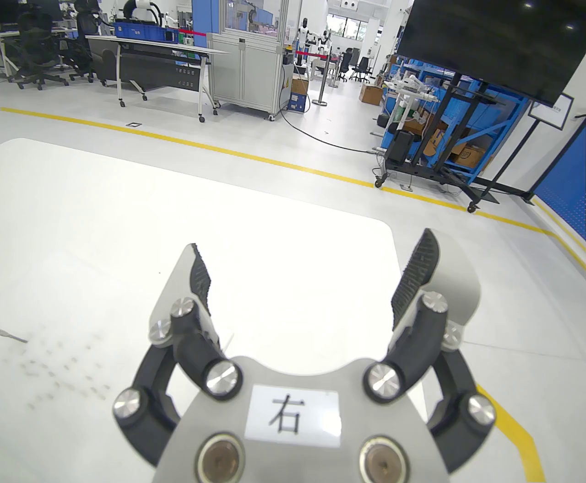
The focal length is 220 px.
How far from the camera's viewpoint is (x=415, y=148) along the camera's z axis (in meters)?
2.397

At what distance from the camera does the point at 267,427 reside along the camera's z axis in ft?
0.160

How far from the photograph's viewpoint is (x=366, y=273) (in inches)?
14.60

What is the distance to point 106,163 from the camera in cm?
48.7

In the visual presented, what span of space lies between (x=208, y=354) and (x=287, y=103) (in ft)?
13.382

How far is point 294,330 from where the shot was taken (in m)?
0.286

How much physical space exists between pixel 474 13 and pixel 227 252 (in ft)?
7.688

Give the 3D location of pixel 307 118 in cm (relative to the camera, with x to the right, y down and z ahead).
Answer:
(19.2, -171.7, 333.7)

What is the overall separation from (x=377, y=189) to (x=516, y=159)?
5.640ft

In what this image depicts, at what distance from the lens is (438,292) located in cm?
8.3

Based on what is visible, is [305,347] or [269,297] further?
[269,297]

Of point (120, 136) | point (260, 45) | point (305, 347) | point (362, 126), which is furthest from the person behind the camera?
point (362, 126)

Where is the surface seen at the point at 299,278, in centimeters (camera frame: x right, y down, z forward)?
(0.7, 7.5, 34.3)

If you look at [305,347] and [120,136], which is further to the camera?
[120,136]

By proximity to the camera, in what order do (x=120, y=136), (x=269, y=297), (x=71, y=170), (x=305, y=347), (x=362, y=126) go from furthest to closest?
1. (x=362, y=126)
2. (x=120, y=136)
3. (x=71, y=170)
4. (x=269, y=297)
5. (x=305, y=347)

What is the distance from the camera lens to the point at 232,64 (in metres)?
2.689

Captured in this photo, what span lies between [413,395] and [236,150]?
227.0 centimetres

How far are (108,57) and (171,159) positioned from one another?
239.2 cm

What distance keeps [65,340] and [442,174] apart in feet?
9.137

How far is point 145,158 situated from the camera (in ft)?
5.830

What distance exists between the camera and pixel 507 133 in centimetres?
208.8

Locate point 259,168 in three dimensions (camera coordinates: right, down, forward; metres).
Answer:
(-0.325, -0.562, 1.981)
